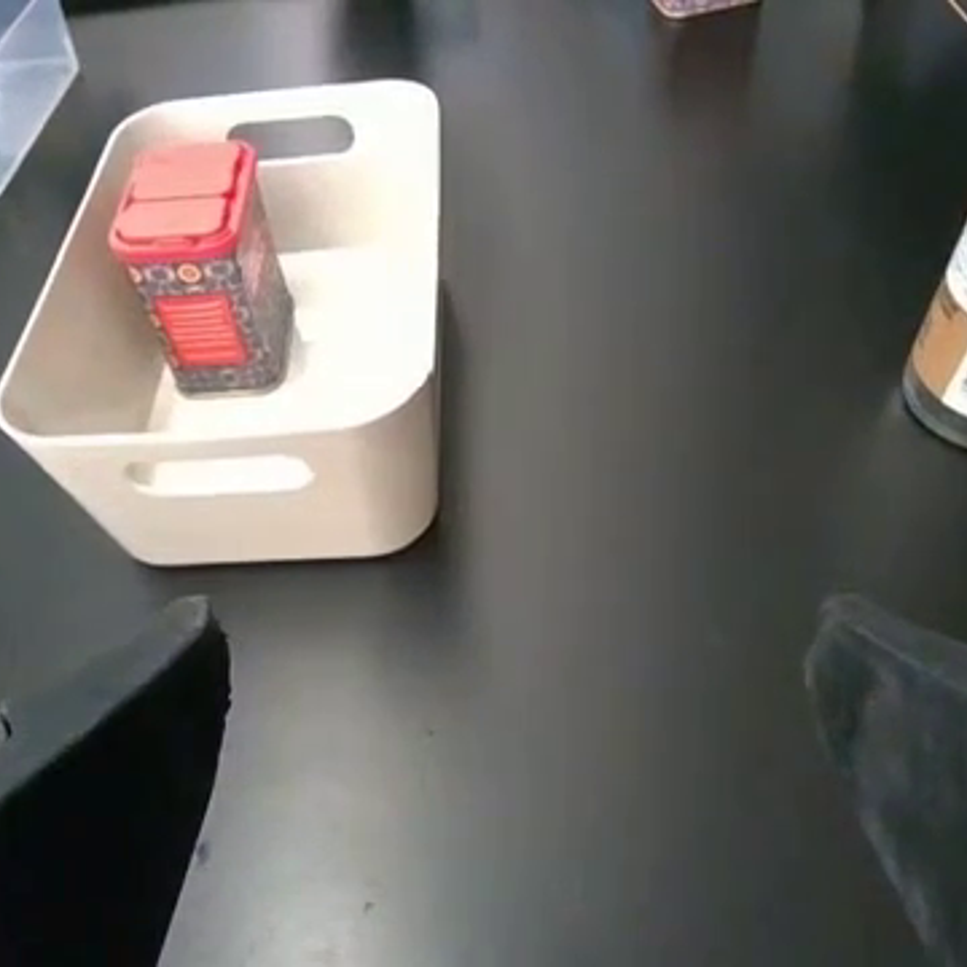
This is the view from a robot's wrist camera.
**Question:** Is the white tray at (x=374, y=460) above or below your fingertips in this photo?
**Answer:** above

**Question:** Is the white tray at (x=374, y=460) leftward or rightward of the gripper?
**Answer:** left

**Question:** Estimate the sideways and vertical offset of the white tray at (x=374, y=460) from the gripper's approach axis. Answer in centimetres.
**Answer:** 3.0 left, 2.8 down

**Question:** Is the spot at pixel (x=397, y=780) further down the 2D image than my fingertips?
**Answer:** yes

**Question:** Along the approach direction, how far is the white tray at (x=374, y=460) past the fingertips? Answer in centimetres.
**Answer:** 16.2

